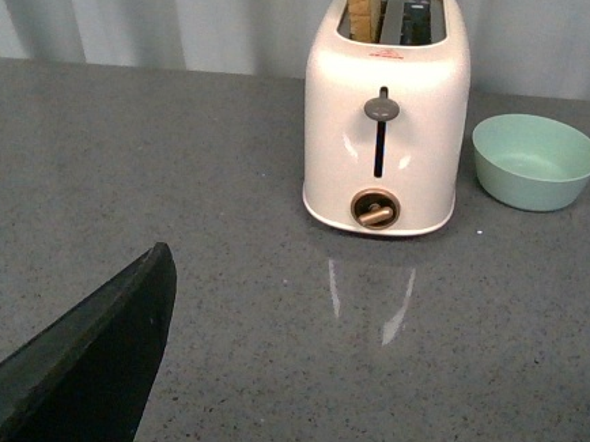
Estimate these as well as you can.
the toaster distance along gripper axis	0.259 m
